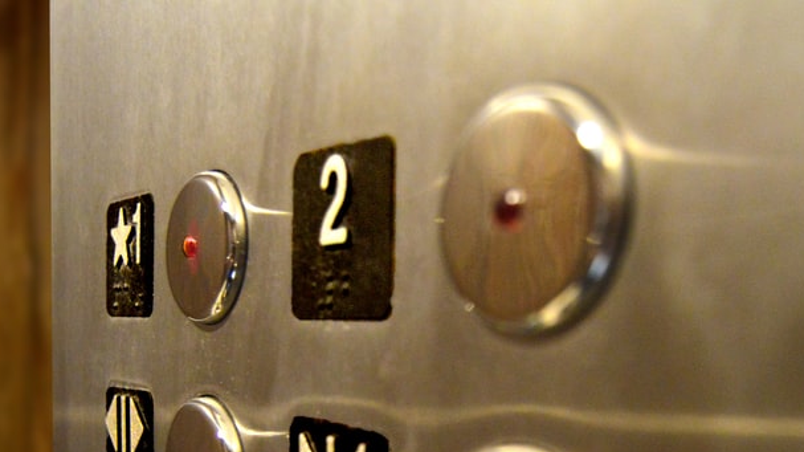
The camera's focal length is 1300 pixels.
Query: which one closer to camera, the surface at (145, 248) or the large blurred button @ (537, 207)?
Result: The large blurred button @ (537, 207)
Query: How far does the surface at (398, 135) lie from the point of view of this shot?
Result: 190 mm
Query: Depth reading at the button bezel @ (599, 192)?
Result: 158 mm
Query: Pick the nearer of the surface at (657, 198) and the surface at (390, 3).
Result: The surface at (657, 198)
